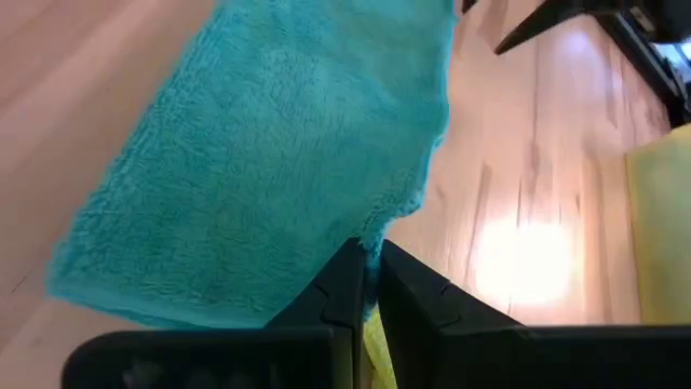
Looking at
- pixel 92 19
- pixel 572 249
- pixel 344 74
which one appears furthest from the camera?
pixel 572 249

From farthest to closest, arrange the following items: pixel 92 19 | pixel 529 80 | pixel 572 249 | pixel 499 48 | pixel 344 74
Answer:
pixel 529 80 → pixel 572 249 → pixel 499 48 → pixel 344 74 → pixel 92 19

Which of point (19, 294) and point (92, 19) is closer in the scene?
point (19, 294)

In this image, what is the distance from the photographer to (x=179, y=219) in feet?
0.434

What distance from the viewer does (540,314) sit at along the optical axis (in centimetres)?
24.2

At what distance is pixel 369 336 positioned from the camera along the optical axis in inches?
6.11

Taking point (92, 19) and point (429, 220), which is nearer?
point (92, 19)

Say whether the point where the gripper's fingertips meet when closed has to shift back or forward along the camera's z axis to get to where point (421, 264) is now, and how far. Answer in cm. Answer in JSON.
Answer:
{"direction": "back", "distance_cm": 2.3}

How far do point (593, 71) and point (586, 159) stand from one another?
0.546 ft

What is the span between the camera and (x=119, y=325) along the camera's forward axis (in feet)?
0.382

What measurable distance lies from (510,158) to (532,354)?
0.891 ft

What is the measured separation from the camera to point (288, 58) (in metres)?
0.178

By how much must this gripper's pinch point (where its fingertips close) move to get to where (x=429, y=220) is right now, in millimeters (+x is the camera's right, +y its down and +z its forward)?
(40, -2, 99)

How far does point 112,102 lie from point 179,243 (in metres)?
0.061

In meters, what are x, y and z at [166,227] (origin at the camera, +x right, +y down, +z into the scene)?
(-0.066, 0.013, 0.129)

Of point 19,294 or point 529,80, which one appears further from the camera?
point 529,80

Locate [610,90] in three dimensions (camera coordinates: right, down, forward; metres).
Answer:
(0.356, -0.137, 0.464)

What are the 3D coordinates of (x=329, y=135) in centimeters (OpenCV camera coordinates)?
(-0.7, -2.8, 17.4)

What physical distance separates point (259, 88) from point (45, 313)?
117 millimetres

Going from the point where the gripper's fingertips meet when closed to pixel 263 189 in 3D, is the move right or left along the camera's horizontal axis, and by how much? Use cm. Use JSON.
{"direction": "left", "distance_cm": 4.5}

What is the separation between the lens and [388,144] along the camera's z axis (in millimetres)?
190

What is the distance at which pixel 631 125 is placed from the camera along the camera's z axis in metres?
0.470

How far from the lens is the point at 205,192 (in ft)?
0.458

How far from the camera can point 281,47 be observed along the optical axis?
0.584 feet

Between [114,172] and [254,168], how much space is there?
0.168 ft

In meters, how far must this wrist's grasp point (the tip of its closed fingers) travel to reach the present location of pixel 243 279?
0.058

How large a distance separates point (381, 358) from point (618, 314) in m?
0.266
